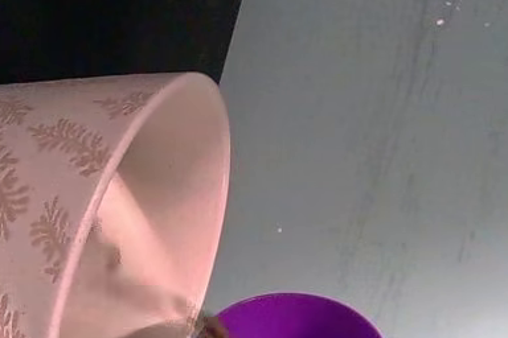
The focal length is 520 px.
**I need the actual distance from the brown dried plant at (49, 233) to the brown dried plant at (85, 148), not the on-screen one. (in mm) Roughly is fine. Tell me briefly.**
roughly 22 millimeters

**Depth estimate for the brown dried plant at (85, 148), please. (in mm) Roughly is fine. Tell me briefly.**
122 millimeters, roughly.

